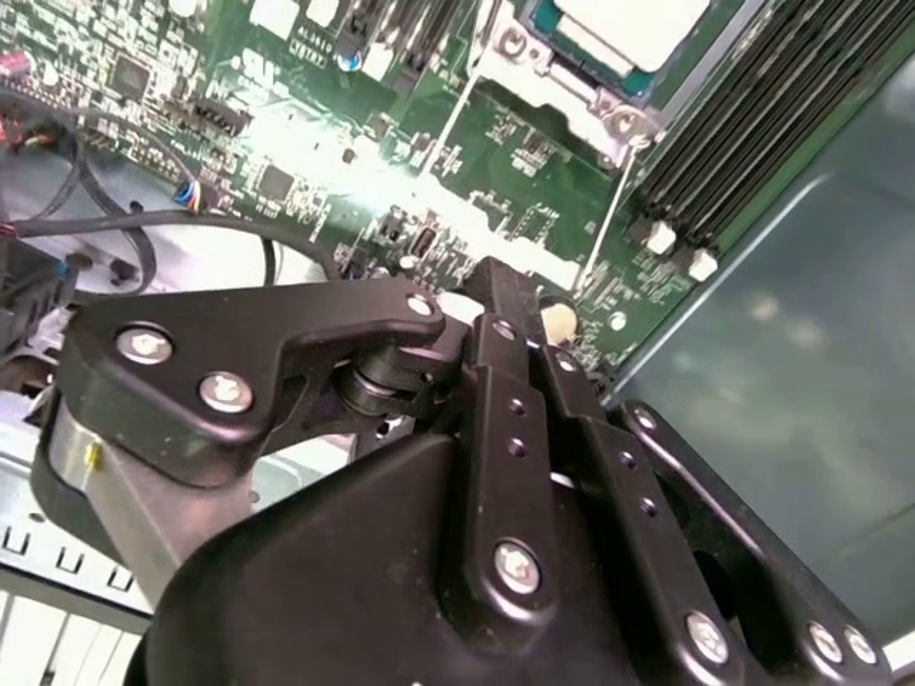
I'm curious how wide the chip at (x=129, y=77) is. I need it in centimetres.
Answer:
1.2
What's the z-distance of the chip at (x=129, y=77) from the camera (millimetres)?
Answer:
196
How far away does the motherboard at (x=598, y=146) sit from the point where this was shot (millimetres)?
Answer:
195
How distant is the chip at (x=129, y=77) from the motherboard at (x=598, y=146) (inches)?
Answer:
6.5
